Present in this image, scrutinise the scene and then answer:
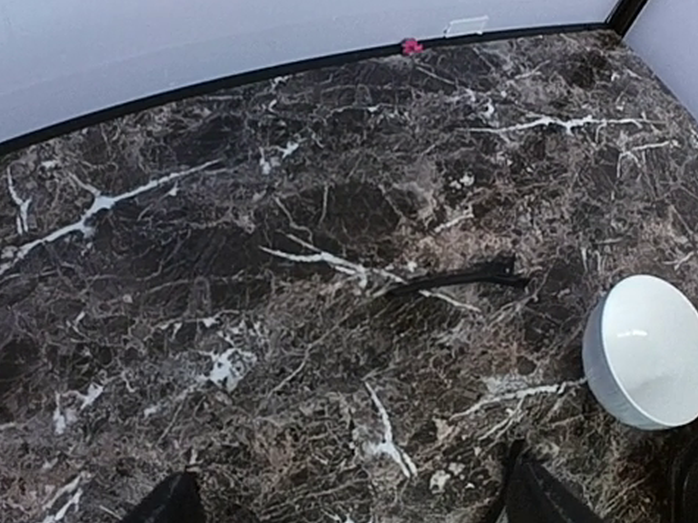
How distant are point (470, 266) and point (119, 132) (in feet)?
1.034

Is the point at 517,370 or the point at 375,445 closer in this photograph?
the point at 375,445

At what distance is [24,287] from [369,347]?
255 mm

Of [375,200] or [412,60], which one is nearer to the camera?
[375,200]

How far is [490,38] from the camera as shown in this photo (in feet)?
1.880

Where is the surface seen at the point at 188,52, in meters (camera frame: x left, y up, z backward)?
(0.146, 0.189, -0.415)

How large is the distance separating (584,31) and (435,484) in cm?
65.1

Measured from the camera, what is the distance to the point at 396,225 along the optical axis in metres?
0.401

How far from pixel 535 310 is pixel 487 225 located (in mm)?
84

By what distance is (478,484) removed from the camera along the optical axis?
0.315 metres

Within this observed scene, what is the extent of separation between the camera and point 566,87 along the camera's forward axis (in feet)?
1.795

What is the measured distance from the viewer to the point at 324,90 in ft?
1.507

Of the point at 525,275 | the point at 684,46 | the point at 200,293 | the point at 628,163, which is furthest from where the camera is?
the point at 684,46

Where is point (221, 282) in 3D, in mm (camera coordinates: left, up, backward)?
(90, -16, -350)

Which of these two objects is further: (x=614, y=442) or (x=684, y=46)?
(x=684, y=46)

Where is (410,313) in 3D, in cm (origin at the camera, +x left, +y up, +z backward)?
(-4.5, -3.8, -36.7)

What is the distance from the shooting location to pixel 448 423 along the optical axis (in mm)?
333

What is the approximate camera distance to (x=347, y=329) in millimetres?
352

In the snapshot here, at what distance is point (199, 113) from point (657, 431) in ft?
1.582

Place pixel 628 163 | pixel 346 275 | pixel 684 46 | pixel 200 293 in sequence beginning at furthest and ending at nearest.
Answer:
pixel 684 46 → pixel 628 163 → pixel 346 275 → pixel 200 293

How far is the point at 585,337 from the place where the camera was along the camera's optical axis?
1.115 feet

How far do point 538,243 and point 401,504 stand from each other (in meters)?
0.249

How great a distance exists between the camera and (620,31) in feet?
2.316
